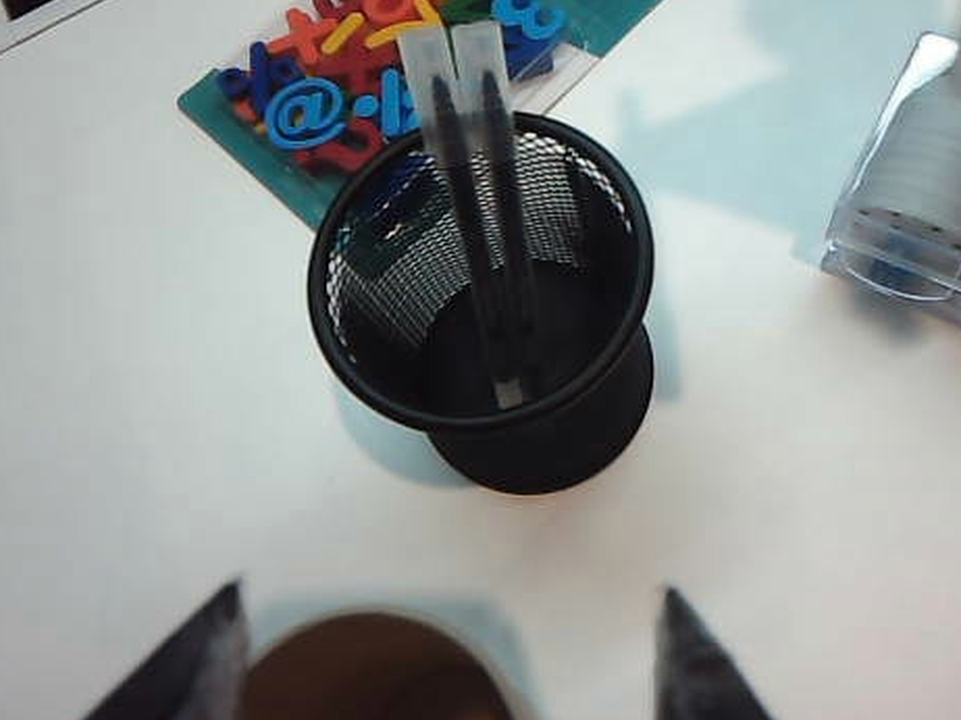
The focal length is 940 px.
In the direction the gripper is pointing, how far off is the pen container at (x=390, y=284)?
0.186 meters.
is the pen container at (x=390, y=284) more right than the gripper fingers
No.
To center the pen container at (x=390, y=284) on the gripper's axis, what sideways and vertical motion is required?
Left: 0.039 meters, down: 0.073 meters.
